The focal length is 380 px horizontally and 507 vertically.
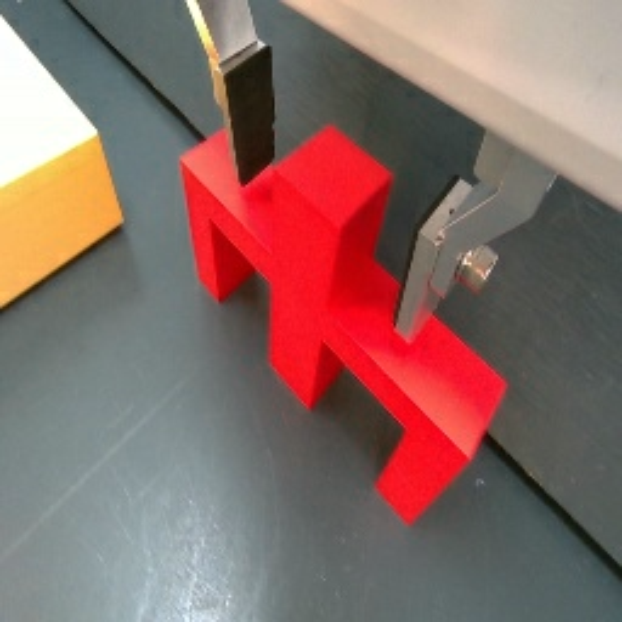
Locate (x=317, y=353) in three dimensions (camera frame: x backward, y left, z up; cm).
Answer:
(-16.7, -0.6, -1.4)

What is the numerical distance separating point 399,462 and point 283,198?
9.4 cm

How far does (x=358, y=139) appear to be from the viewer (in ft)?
0.732

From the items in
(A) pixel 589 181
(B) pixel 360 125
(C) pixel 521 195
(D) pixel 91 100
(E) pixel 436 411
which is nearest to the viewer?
(A) pixel 589 181

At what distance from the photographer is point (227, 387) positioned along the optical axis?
0.663 feet

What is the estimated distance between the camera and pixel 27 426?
0.183 m

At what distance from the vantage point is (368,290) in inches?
5.98

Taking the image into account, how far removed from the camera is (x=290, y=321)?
0.171 metres

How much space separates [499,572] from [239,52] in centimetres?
20.2

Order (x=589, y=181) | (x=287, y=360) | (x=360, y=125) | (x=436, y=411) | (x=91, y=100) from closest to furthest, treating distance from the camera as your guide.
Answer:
1. (x=589, y=181)
2. (x=436, y=411)
3. (x=287, y=360)
4. (x=360, y=125)
5. (x=91, y=100)

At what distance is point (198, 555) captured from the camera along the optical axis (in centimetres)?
16.5

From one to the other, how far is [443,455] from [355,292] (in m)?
0.055

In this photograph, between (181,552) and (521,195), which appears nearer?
(521,195)

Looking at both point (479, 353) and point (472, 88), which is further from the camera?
point (479, 353)

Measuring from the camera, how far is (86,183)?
0.210 m

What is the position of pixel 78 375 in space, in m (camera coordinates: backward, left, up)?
(-0.198, 0.118, -0.026)

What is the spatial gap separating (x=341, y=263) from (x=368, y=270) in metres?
0.025

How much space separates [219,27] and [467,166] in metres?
0.132

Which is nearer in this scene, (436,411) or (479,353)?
(436,411)

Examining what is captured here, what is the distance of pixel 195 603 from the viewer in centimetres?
15.7

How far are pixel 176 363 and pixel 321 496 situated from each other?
94 millimetres

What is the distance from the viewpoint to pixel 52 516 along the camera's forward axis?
16.7cm

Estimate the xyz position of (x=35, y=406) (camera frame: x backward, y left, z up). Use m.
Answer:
(-0.188, 0.135, -0.036)
